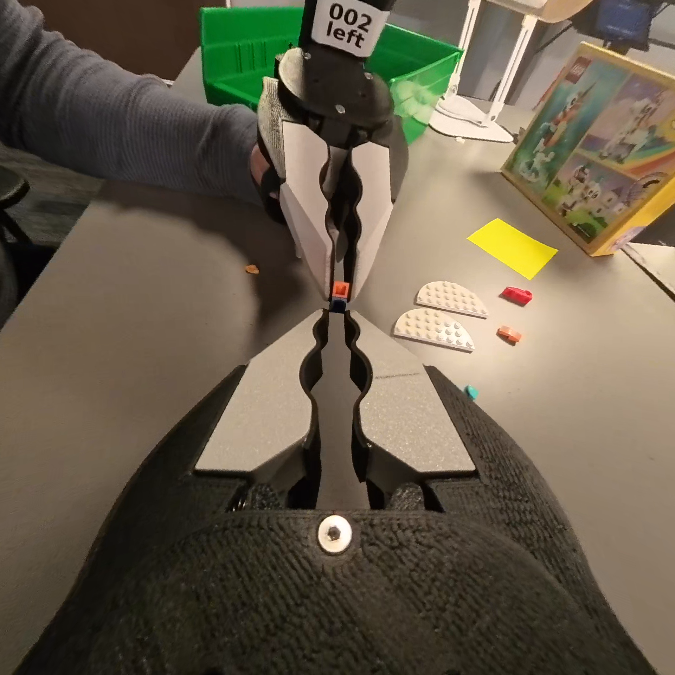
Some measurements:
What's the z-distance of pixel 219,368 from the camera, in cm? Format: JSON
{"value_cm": 17.6}
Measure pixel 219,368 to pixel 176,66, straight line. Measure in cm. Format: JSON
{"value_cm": 274.9}
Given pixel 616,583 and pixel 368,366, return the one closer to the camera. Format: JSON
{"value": "pixel 368,366"}
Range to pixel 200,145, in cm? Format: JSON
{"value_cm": 24.5}
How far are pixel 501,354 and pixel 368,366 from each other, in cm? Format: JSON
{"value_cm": 17.3}
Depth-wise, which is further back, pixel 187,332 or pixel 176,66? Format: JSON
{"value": "pixel 176,66"}
